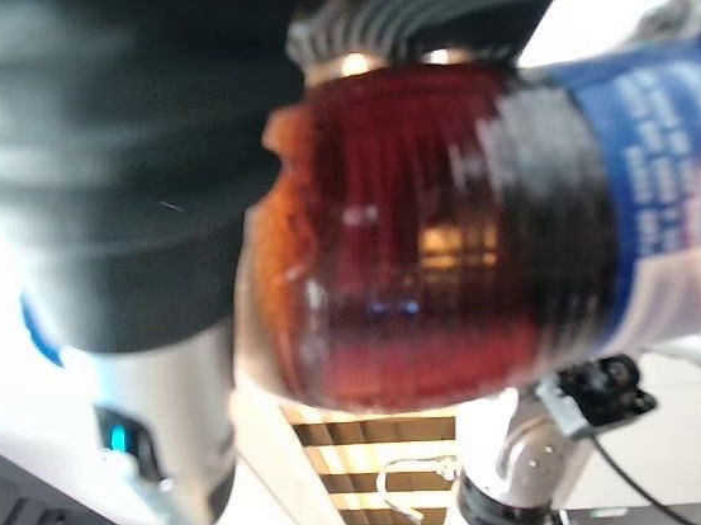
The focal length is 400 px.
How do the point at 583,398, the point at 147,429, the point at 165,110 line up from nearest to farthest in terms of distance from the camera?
1. the point at 165,110
2. the point at 147,429
3. the point at 583,398

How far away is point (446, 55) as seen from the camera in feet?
0.284

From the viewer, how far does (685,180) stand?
0.266 feet

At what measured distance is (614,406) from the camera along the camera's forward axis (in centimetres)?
20.4

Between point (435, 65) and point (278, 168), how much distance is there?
1.79 inches

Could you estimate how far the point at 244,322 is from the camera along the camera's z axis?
3.54 inches

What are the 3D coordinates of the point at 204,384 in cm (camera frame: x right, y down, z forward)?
(-2.7, 2.3, 7.2)

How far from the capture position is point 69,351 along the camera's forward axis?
64 mm

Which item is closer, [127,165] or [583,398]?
[127,165]

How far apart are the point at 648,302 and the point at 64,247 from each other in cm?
10.8

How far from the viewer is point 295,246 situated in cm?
8.2

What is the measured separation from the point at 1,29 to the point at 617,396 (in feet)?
0.834

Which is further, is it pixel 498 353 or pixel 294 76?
pixel 498 353

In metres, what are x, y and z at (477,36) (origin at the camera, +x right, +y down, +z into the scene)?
(0.024, -0.044, 0.082)

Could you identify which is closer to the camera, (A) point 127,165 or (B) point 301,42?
(A) point 127,165

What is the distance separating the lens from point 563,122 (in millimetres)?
84

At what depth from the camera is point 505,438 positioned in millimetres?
240

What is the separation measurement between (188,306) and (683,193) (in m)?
0.094

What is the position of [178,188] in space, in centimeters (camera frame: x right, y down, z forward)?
(-2.3, -1.0, 5.3)

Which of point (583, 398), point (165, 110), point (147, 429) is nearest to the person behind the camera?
point (165, 110)

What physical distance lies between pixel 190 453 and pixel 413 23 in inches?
3.64

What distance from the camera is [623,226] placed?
81mm
